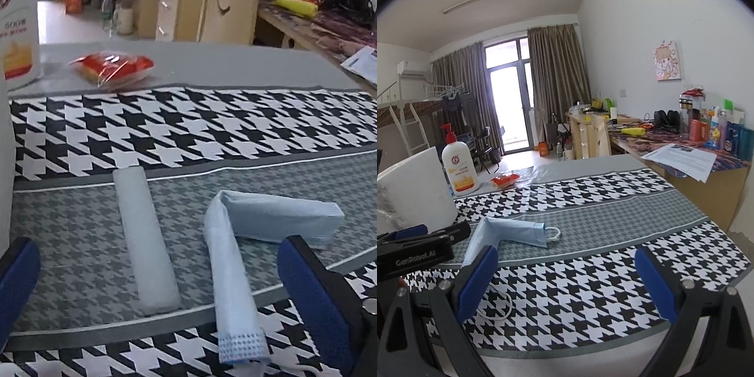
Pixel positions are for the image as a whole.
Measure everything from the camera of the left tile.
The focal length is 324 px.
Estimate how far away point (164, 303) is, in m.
0.160
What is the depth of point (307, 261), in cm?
9.1
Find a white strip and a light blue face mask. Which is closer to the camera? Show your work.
White strip: pixel (148, 245), depth ≈ 18.2 cm
Light blue face mask: pixel (227, 260), depth ≈ 14.2 cm
Depths: 14.2 < 18.2
Closer to the camera: light blue face mask
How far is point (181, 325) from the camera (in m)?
0.156
